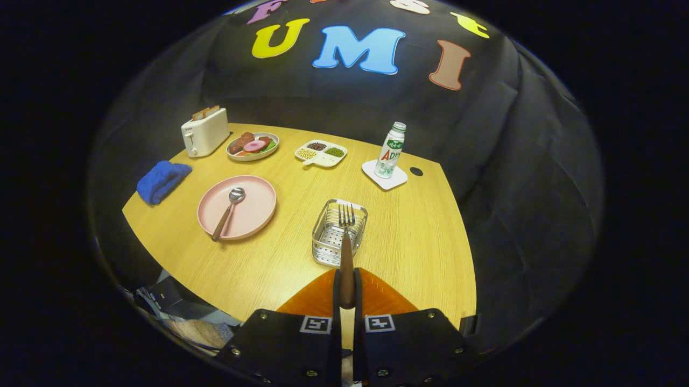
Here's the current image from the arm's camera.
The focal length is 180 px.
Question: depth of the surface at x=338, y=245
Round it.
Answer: 35 centimetres

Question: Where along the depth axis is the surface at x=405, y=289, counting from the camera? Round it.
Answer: 29 centimetres

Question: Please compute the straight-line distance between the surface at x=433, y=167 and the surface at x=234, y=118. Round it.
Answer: 114 centimetres

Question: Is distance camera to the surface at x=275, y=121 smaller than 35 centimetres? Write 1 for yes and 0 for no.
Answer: 0

